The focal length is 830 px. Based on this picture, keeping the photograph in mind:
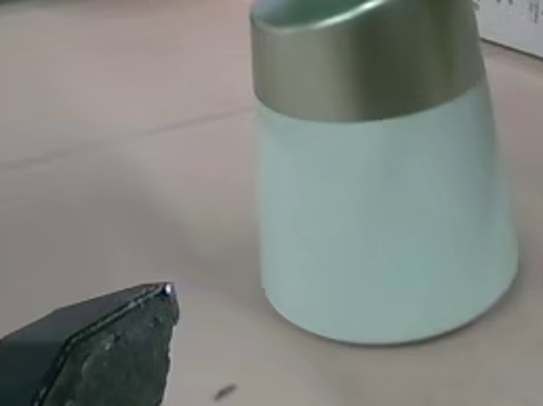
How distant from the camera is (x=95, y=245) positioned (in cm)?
29.1

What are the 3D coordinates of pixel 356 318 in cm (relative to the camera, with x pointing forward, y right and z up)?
(22.9, 2.4, -3.2)

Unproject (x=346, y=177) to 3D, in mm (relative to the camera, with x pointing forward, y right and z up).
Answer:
(218, 20, 7)

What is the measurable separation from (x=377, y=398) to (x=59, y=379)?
150 mm

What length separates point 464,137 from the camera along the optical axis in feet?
0.722

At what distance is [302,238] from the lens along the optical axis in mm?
230

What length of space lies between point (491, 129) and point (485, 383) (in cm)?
7.2

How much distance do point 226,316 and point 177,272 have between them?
0.098 ft

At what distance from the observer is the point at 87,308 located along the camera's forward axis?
0.090 m

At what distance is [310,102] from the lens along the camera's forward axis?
214mm

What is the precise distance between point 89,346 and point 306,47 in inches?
5.49

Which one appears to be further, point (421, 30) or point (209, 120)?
point (209, 120)

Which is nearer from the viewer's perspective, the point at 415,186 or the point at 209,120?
the point at 415,186

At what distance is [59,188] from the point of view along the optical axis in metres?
0.329

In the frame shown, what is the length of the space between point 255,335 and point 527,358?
0.078 meters

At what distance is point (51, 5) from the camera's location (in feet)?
1.777

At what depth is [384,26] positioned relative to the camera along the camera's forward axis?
0.200 meters

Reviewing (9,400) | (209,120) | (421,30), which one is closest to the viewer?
(9,400)

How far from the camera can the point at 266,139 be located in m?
0.232

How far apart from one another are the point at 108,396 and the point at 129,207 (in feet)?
0.762

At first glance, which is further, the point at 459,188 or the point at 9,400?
the point at 459,188

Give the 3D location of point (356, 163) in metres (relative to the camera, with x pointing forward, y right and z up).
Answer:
(0.216, 0.022, 0.011)

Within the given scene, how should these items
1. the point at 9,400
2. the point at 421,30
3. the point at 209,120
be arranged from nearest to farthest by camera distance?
the point at 9,400
the point at 421,30
the point at 209,120
